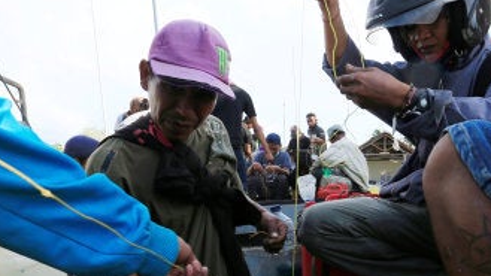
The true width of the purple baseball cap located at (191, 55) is 0.15 metres.
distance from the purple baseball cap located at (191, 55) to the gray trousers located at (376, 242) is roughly 0.67 metres
